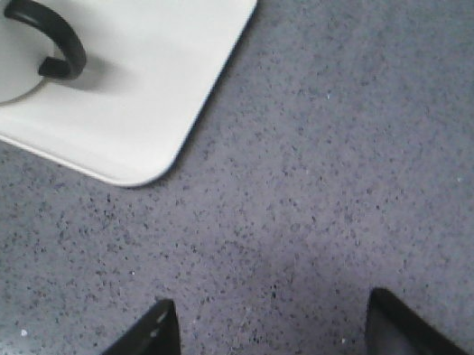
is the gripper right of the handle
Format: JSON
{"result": true}
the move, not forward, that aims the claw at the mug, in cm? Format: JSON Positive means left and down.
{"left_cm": 17.1, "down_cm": -6.3}
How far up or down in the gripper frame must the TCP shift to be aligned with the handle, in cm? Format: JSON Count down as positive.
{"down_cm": -8.1}
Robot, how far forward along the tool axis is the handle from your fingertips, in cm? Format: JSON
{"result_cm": 20.2}
